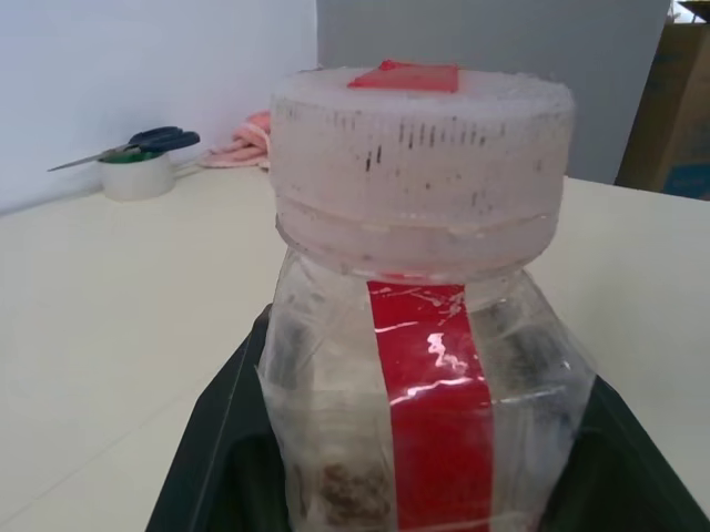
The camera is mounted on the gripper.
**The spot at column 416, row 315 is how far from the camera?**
Roughly 0.061 m

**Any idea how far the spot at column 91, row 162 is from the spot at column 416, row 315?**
Roughly 0.622 m

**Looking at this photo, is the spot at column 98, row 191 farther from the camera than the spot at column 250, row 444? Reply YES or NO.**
YES

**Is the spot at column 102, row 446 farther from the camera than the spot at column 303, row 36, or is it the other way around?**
The spot at column 303, row 36

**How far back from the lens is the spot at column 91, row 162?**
Roughly 0.556 m

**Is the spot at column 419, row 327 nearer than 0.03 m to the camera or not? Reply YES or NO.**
NO

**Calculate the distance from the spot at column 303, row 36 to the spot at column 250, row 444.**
Roughly 0.858 m

